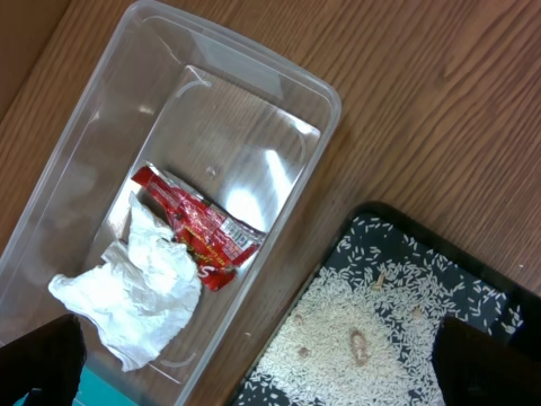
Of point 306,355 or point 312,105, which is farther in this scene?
point 306,355

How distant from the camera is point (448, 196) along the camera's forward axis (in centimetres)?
33.2

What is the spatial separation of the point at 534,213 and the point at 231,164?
0.274m

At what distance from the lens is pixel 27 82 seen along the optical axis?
0.398m

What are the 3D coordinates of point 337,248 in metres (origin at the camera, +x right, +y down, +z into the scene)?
(0.062, 0.042, 0.341)

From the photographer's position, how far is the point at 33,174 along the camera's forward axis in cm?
39.6

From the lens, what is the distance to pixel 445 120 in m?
0.334

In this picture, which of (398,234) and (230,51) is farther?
(398,234)

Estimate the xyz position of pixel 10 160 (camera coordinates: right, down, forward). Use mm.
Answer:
(-294, -48, 399)

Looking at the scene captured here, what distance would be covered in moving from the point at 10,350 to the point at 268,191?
0.293 m

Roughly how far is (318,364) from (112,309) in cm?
20.2

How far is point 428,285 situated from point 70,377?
30.9 centimetres

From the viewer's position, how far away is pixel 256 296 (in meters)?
0.355

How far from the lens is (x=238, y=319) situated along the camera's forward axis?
357 mm

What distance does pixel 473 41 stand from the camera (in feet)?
1.089

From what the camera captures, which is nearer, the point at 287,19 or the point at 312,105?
the point at 312,105

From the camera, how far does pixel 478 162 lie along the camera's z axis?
329 mm

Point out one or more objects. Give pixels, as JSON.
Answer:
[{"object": "clear tub", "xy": [239, 125]}]
